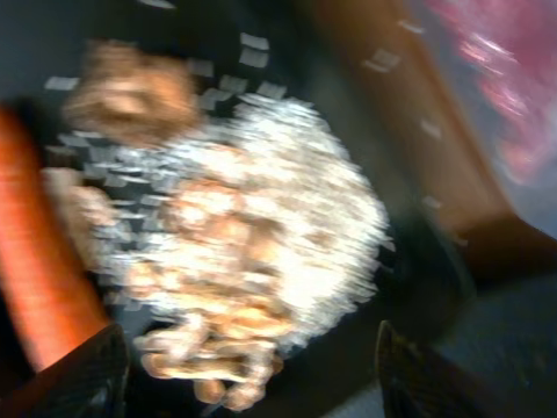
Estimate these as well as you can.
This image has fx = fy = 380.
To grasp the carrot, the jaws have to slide left.
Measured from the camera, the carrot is seven inches away.
